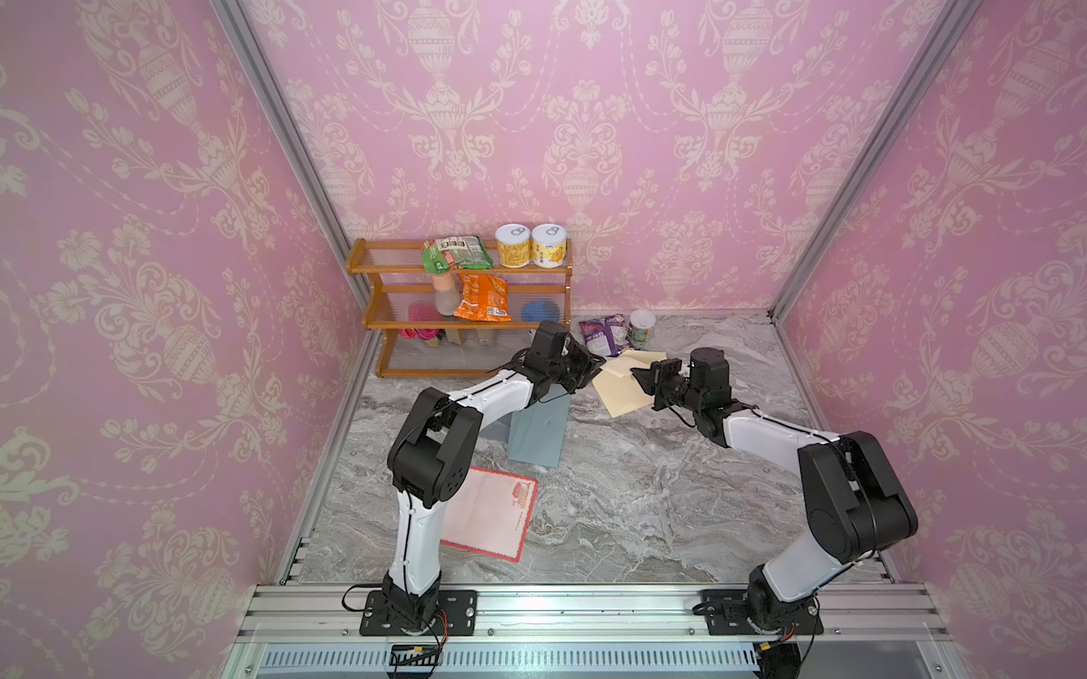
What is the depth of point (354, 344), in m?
1.170
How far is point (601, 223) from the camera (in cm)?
103.4
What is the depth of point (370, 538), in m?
0.843
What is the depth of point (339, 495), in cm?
89.6
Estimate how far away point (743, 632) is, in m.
0.729
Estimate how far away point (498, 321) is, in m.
0.993
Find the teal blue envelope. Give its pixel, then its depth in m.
(536, 435), 0.977 m
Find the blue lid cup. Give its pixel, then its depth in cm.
(542, 310), 107.8 cm
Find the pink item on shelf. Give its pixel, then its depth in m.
(417, 312), 1.053 m
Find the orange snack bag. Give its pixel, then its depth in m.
(483, 297), 0.999 m
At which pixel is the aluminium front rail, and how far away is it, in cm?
(655, 615), 76.9 cm
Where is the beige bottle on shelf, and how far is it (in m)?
(448, 296), 0.986 m
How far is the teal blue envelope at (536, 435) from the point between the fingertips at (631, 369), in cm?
26.7
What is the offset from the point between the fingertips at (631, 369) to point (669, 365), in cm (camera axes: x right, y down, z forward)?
5.9, -1.1, -8.8
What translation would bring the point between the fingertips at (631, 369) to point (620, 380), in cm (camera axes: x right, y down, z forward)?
-0.2, 3.3, 14.5
